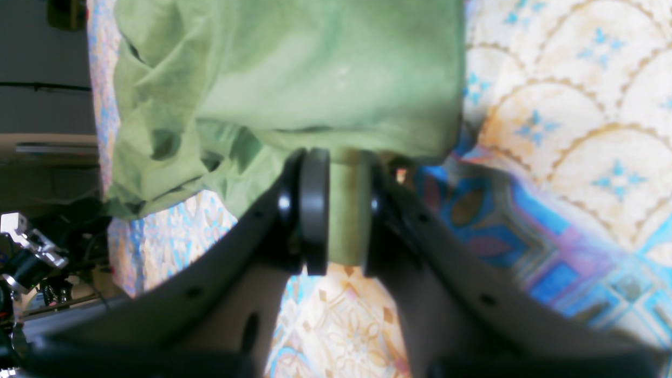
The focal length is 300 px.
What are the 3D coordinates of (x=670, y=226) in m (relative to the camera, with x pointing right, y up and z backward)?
(0.096, -0.011, -0.083)

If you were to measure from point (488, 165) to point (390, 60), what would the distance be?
0.182 feet

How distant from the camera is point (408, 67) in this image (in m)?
0.11

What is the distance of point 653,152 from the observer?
0.277 feet

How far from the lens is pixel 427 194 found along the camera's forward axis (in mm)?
127

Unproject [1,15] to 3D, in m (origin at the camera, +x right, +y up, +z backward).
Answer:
(-1.885, 0.980, -1.631)

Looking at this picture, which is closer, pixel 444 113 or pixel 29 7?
pixel 444 113

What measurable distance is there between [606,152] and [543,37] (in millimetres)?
44

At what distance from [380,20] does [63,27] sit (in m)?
2.55

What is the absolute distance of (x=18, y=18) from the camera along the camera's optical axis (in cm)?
167.3

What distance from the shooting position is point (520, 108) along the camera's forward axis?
0.11 meters

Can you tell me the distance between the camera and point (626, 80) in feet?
0.28

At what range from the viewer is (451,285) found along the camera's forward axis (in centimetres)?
6.0

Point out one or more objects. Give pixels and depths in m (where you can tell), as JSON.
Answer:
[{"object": "t-shirt", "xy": [294, 84]}, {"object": "patterned table", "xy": [575, 128], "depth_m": 0.096}]

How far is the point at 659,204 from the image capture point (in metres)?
0.08

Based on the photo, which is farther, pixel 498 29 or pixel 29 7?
pixel 29 7

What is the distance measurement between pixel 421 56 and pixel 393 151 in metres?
0.04
